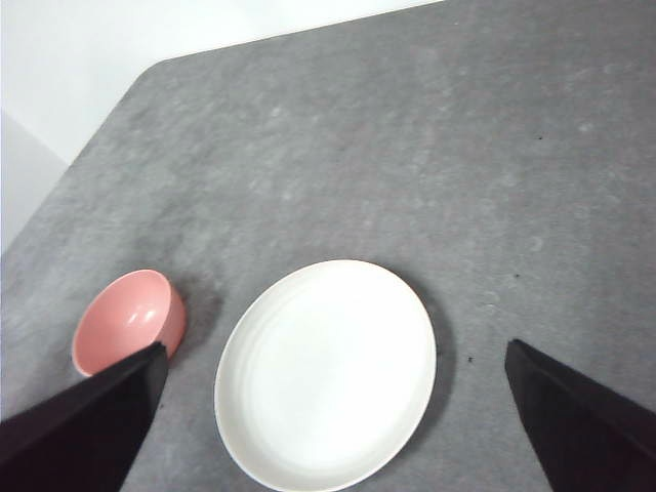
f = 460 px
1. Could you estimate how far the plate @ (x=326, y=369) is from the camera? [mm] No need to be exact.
407 mm
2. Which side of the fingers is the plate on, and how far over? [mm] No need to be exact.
left by 9 mm
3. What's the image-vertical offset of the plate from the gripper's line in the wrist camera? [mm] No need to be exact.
down by 178 mm
